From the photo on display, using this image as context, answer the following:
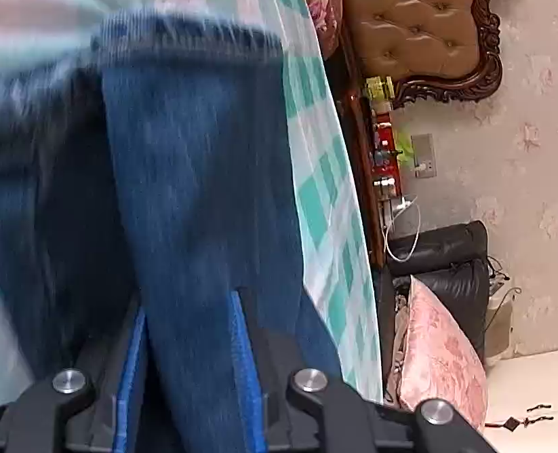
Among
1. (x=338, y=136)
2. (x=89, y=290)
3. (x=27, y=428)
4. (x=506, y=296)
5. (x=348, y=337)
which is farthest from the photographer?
(x=506, y=296)

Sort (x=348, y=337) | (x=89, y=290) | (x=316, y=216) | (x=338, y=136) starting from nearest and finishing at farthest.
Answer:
1. (x=89, y=290)
2. (x=316, y=216)
3. (x=348, y=337)
4. (x=338, y=136)

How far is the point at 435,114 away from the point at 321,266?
1.35m

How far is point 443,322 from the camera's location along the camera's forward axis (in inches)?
48.69

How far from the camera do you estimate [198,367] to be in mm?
113

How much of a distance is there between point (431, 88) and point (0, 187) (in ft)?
5.05

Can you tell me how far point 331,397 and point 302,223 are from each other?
25.9 cm

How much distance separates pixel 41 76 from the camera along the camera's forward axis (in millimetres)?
79

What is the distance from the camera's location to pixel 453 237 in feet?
4.95

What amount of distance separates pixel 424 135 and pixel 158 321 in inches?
63.40

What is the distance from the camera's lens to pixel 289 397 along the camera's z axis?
7.8cm

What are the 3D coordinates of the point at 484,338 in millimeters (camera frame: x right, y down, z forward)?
(855, 455, 1526)

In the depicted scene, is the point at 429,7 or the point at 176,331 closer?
the point at 176,331

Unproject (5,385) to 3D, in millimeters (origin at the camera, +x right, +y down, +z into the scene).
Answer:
(-56, 36, 71)

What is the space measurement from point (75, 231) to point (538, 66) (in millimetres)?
1742

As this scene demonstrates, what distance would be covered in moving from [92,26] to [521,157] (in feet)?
5.74

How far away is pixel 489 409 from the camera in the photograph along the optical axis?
1.66m

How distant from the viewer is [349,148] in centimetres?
117.9

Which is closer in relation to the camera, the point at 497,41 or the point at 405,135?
the point at 497,41

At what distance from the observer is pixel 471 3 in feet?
4.01

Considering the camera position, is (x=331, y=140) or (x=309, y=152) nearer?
(x=309, y=152)

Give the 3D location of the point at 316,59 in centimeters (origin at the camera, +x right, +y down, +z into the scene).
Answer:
(5.6, -21.9, 52.9)

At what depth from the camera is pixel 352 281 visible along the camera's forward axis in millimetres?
539
